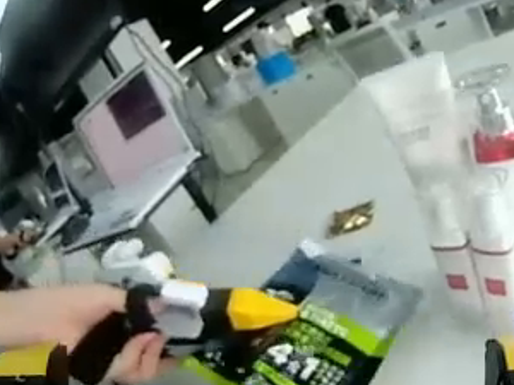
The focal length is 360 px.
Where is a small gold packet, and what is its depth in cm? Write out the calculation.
Location: (352, 218)
Opposite edges: (328, 227), (374, 212)
Size in pixels = √((374 - 328)² + (227 - 212)²) = 48 px
True size ≈ 6.5 cm
Distance = focal length · true size / size in pixels = 360 · 6.5 / 48 = 48.8 cm
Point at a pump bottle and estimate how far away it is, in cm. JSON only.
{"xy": [513, 197], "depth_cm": 18.3}
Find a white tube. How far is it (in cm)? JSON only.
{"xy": [425, 163], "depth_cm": 23.0}
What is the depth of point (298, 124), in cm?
310.1
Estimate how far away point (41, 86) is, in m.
0.756
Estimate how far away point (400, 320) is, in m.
0.240
